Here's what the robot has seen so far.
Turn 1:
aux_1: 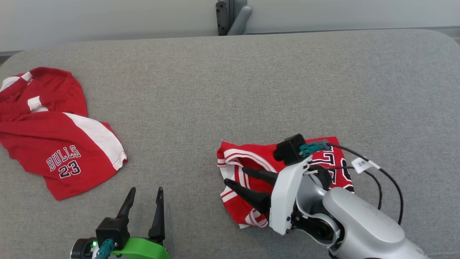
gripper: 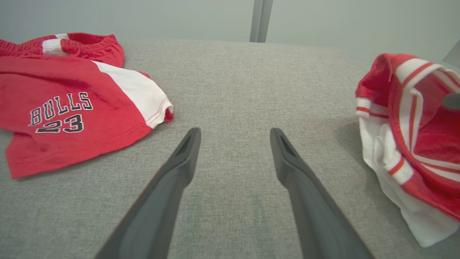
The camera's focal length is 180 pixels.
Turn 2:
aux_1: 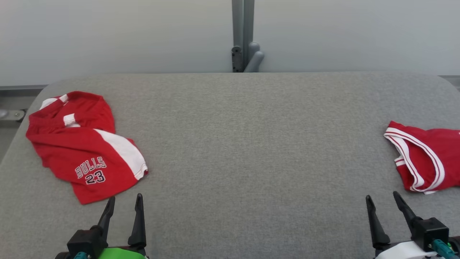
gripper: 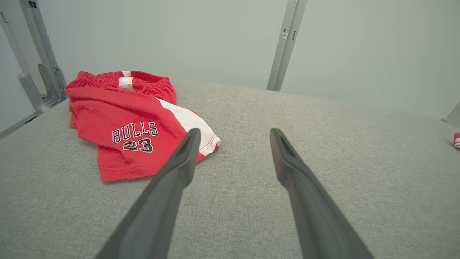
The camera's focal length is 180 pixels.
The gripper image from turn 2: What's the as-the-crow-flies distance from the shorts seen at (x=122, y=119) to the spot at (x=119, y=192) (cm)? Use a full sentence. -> The vector from the shorts seen at (x=122, y=119) to the spot at (x=119, y=192) has a length of 11.6 centimeters.
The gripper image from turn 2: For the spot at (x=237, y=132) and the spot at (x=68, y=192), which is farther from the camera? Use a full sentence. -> Seen from the camera, of the spot at (x=237, y=132) and the spot at (x=68, y=192) the further one is the spot at (x=237, y=132).
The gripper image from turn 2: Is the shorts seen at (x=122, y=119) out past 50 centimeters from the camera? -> No
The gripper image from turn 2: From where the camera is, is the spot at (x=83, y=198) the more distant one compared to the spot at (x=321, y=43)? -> No
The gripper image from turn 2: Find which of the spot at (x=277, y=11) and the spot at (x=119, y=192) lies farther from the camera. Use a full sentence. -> Between the spot at (x=277, y=11) and the spot at (x=119, y=192), the one lying at greater depth is the spot at (x=277, y=11).
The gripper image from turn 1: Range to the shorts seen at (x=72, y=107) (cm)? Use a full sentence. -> The depth of the shorts seen at (x=72, y=107) is 18.6 centimeters.
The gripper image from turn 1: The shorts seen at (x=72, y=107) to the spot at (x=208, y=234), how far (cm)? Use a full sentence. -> The Euclidean distance from the shorts seen at (x=72, y=107) to the spot at (x=208, y=234) measures 19.5 centimeters.
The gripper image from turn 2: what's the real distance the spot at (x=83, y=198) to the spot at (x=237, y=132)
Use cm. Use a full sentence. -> The estimated distance from the spot at (x=237, y=132) to the spot at (x=83, y=198) is 21.4 centimeters.
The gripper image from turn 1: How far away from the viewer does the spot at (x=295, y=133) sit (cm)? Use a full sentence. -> Looking through the camera, the spot at (x=295, y=133) is about 18.9 centimeters away.
